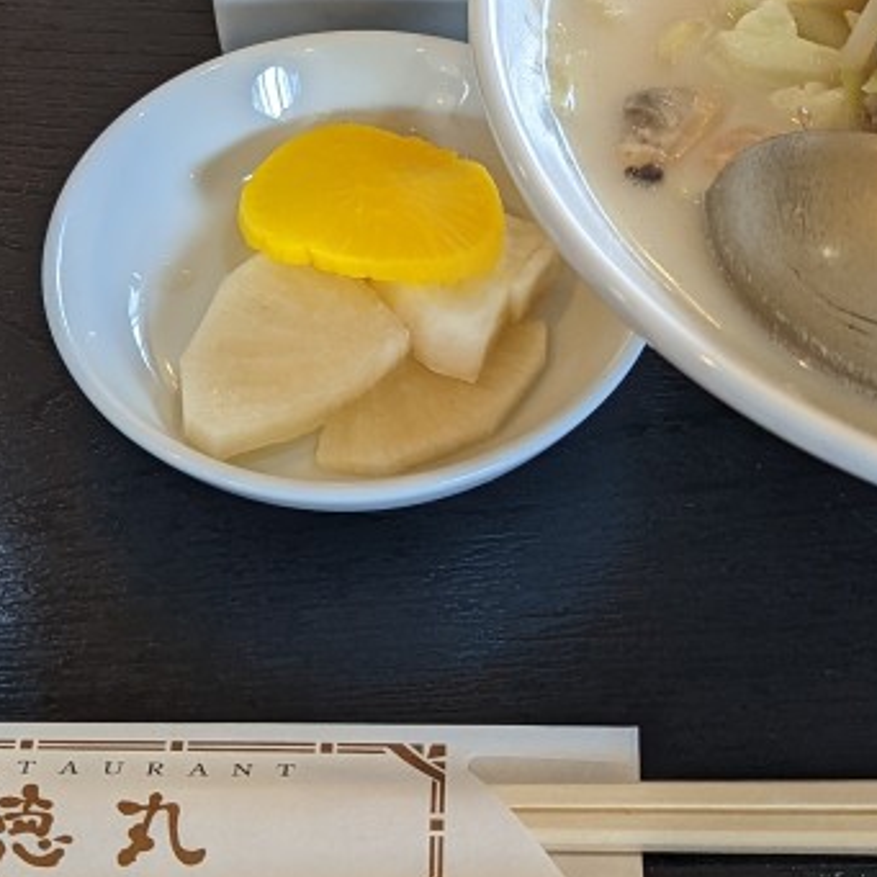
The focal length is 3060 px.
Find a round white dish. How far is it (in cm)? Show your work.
Position in the image: (189, 245)
Edges: (68, 183), (626, 371)
Apparent span = √((626 - 68)² + (371 - 183)²) = 589 px
Real span ≈ 9.5 cm
Distance = focal length · real span / apparent span = 3060 · 9.5 / 589 = 49.4 cm
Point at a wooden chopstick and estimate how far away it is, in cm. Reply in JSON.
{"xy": [873, 813], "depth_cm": 42.6}
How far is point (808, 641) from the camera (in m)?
0.451
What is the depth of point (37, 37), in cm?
53.2
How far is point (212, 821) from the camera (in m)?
0.425
